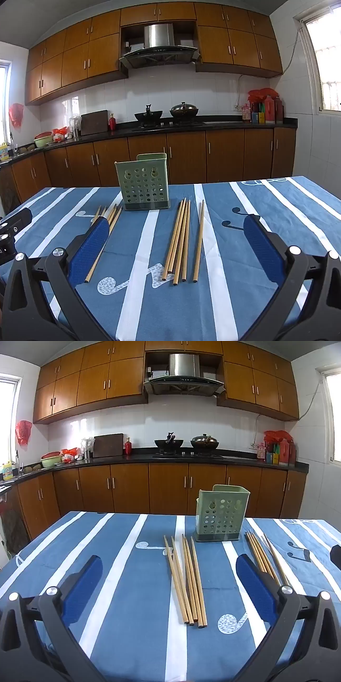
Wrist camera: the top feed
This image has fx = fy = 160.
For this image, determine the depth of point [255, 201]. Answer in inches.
16.8
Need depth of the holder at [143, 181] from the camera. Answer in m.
0.414
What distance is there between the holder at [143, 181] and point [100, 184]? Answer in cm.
144.2
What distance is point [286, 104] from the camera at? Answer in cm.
155.3
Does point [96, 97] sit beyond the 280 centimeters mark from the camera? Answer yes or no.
No.
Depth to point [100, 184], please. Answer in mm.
1669
